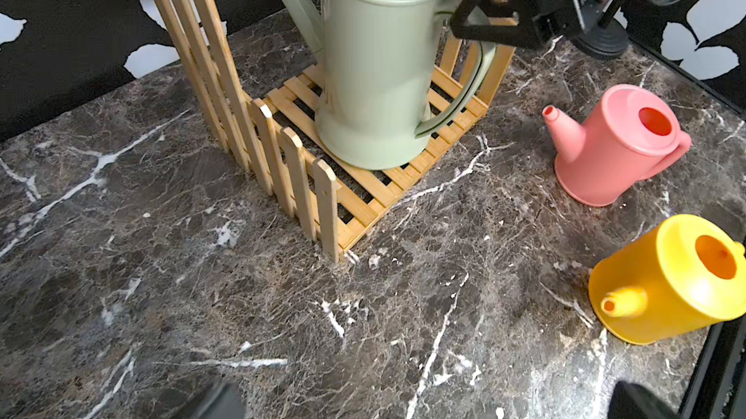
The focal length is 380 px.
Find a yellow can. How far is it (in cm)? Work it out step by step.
Pixel: (670, 285)
Opposite edges: (654, 229), (684, 332)
Apparent size = √((684 - 654)² + (332 - 229)²) = 107 px
Physical size ≈ 9.8 cm
Depth = focal length · physical size / apparent size = 380 · 9.8 / 107 = 34.8 cm
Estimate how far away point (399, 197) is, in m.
0.453
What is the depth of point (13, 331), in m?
0.337
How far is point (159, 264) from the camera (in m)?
0.384
